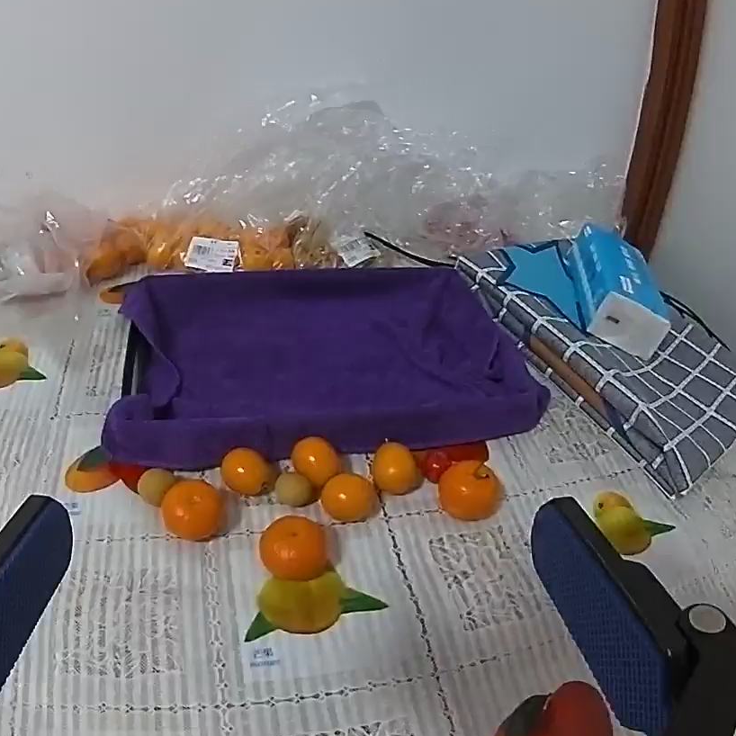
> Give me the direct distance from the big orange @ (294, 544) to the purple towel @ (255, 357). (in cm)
Roughly 21.0 centimetres
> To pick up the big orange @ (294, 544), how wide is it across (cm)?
Roughly 4.2 centimetres
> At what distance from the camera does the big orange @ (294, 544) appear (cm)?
Roughly 31.2 centimetres
